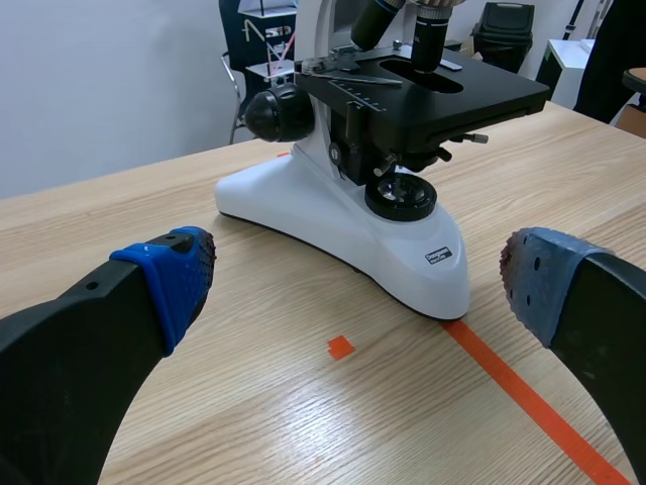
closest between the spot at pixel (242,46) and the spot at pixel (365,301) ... the spot at pixel (365,301)
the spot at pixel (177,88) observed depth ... 1.366 meters
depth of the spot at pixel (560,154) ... 0.605 meters
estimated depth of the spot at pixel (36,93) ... 1.122 meters
